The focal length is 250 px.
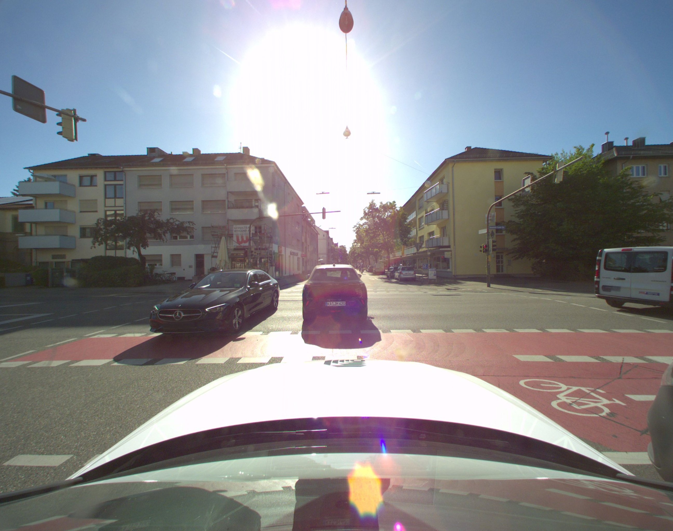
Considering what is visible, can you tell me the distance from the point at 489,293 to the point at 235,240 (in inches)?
833

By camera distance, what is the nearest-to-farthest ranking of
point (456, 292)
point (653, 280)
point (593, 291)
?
point (653, 280)
point (593, 291)
point (456, 292)

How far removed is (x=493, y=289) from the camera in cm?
1540

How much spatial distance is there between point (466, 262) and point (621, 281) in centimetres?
1886

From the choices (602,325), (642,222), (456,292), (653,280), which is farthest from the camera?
(642,222)

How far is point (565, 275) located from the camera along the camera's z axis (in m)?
19.7

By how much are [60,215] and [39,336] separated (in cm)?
2962

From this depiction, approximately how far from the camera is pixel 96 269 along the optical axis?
65.2 ft

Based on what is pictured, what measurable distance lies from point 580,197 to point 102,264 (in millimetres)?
37931

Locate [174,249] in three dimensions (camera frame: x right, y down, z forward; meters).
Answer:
(-17.66, -1.53, 26.63)

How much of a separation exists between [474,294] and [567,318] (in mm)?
5480

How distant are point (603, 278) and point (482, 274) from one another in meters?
18.9

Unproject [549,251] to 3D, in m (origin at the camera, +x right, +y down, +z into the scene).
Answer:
(16.44, -0.98, 19.92)

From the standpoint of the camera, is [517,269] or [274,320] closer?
[274,320]

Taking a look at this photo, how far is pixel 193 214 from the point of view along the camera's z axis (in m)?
26.6

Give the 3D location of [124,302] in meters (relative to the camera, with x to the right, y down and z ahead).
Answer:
(-9.80, 1.72, 11.39)

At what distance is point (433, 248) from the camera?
31.6m

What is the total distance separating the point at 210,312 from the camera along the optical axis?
573cm

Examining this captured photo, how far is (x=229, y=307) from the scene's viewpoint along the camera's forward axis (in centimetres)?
592

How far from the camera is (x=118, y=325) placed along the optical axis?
696cm

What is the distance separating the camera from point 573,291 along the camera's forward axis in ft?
43.8

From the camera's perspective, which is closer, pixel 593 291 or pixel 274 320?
pixel 274 320

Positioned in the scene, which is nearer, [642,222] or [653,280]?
[653,280]
